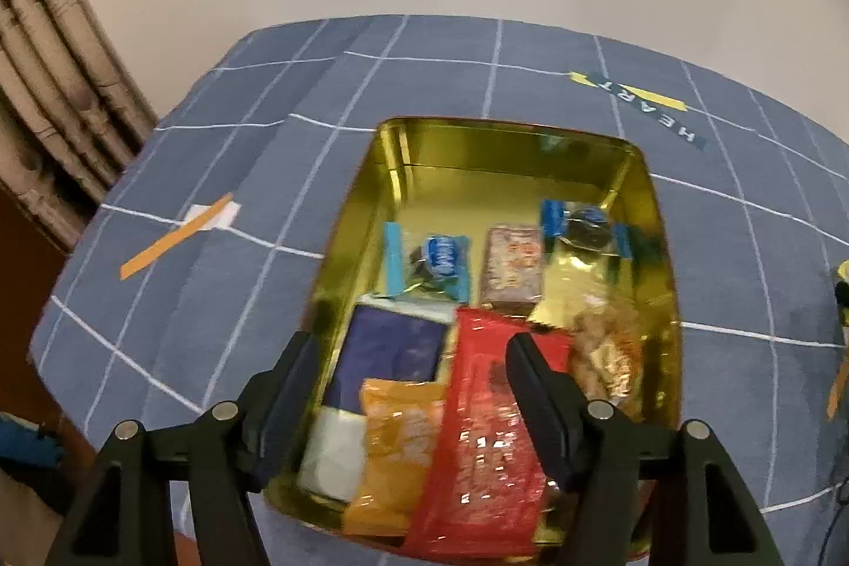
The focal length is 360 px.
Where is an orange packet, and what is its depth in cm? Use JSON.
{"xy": [396, 446], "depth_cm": 14.1}
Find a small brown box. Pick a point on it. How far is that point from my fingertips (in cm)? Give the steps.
Where the fingertips would meet: pixel (411, 339), depth: about 13.1 cm
Small brown box: pixel (511, 269), depth: about 19.1 cm
Ahead = object depth - fingertip depth = 19.1 - 13.1 = 6.0 cm
Right of the fingertips: about 5.4 cm
Down from the fingertips: about -2.1 cm
Distance = sqrt(ahead^2 + right^2 + down^2) = sqrt(6.0^2 + 5.4^2 + (-2.1)^2) = 8.3 cm
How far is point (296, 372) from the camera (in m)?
0.090
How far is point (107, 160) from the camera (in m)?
0.676
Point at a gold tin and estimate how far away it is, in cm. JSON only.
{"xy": [658, 222], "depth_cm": 16.7}
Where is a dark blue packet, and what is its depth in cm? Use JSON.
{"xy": [390, 346], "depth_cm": 18.3}
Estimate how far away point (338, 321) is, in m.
0.196
